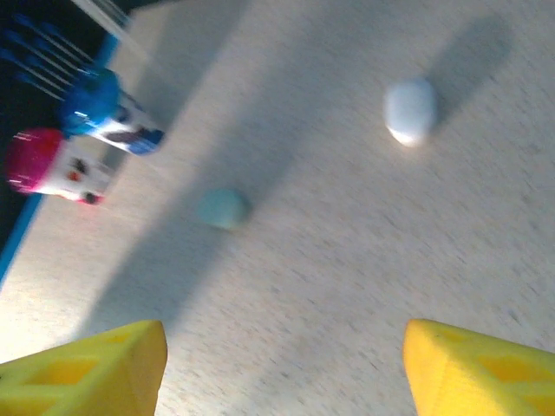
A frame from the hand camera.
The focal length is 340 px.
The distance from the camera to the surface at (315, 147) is 360mm.
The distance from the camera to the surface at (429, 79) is 323mm.
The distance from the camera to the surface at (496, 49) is 301mm.
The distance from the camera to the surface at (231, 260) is 363mm.
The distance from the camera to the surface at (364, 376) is 263mm.
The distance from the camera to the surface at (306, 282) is 313mm.
